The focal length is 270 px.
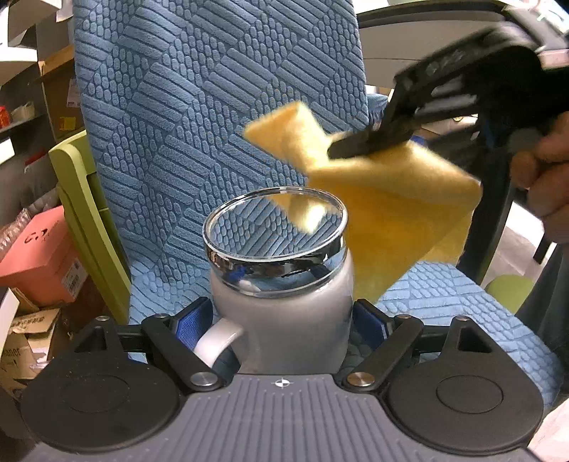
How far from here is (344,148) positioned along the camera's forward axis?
147 millimetres

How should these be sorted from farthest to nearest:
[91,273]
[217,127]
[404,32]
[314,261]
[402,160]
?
[91,273] > [404,32] > [217,127] > [402,160] > [314,261]

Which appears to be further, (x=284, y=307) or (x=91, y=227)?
(x=91, y=227)

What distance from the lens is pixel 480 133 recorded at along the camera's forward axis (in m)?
0.128

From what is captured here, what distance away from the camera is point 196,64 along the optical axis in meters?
0.221

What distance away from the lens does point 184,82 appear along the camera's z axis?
0.223 m

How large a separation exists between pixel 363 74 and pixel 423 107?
0.714 ft

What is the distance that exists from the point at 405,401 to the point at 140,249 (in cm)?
29.6

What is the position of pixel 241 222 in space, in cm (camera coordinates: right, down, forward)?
(-2.1, -0.8, 13.4)

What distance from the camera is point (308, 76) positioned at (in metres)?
0.264

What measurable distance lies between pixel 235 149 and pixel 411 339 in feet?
0.823

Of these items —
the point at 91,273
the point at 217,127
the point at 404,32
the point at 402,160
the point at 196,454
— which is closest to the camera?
the point at 196,454

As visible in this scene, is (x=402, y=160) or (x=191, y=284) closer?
(x=402, y=160)

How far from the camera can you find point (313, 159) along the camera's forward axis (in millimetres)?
150

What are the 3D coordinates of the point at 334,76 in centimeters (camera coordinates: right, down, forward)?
(6.2, -19.2, 27.1)

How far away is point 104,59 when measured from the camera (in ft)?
0.584

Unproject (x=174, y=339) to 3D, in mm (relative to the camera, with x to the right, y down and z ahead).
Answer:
(-37, 35, 81)

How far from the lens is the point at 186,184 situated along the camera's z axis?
0.258 metres

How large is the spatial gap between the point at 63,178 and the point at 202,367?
42.4 cm

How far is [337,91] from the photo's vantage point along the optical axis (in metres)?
0.281

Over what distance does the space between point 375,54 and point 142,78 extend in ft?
1.644

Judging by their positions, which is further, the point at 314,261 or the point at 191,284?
the point at 191,284
